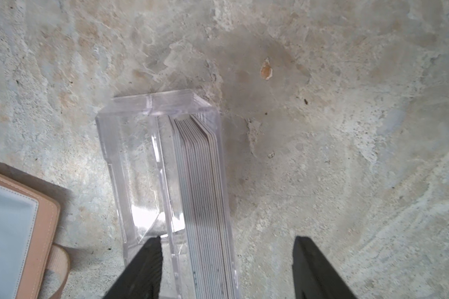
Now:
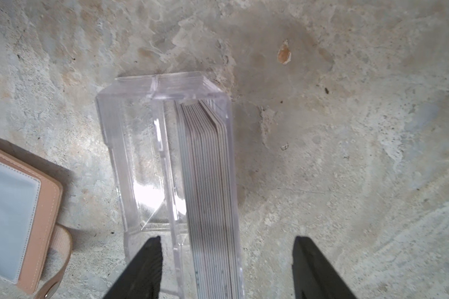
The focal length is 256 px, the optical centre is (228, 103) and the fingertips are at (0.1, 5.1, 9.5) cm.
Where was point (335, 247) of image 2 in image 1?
[323, 248]
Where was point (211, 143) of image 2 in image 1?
[204, 151]
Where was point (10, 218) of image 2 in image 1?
[7, 241]
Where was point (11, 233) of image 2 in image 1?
[7, 256]
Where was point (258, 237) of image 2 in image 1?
[250, 243]
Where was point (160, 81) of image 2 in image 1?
[154, 99]
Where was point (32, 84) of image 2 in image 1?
[30, 107]
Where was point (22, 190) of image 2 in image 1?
[19, 211]
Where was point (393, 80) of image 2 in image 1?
[363, 89]
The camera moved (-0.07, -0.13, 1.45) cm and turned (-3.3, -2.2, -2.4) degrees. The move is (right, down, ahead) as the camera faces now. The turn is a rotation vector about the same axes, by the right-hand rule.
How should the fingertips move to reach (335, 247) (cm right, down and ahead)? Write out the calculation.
In image 1: (323, 248)
Lens distortion: small
Without the rotation = (323, 248) rotated by (3.3, 2.2, 2.4) degrees = (325, 235)
Disparity in y = 235 - 247 = -12 px
Pixels from centre = 235 - 103 = 132 px
Depth = (focal length · move down - pixels from centre · move ahead) / disparity = (256 · (-0.13) - 132 · 1.45) / (-12) = (-33.28 - 191.4) / (-12) = -224.68 / (-12) = 18.7 cm
Right of the camera ≈ 7.9 cm
Down from the camera ≈ 9.9 cm
From the fingertips = (right, down, depth) - fingertips = (7.9, 9.9, 18.7) - (0.1, 5.1, 9.5) = (7.8, 4.8, 9.2) cm
Between the fingers? no
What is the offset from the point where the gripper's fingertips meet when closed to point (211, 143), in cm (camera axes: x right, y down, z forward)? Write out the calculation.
In image 1: (204, 151)
Lens distortion: small
Without the rotation = (204, 151) rotated by (3.3, 2.2, 2.4) degrees = (212, 135)
Disparity in y = 135 - 143 = -8 px, too small to triangulate
Depth ≈ 9.7 cm
Right of the camera = (x - centre x) · depth / focal length = (211 - 228) · 9.7 / 256 = -0.6 cm
Down from the camera = (y - centre y) · depth / focal length = (143 - 103) · 9.7 / 256 = 1.5 cm
From the fingertips = (right, down, depth) - fingertips = (-0.6, 1.5, 9.7) - (0.1, 5.1, 9.5) = (-0.7, -3.6, 0.2) cm
Between the fingers? no
